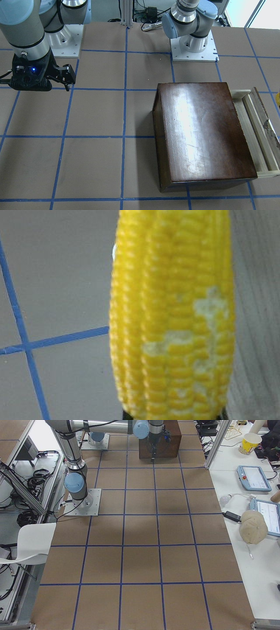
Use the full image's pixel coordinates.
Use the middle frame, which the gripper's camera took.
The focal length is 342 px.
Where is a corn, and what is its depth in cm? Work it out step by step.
Location: (172, 318)
Edge pixels: (111, 288), (233, 288)
Apparent span = 233 - 111 = 122 px
Actual span ≈ 4.4 cm
Distance = focal length * actual span / apparent span = 342 * 4.4 / 122 = 12.3 cm
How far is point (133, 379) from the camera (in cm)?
12.1
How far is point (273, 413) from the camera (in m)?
0.327
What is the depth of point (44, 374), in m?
0.484
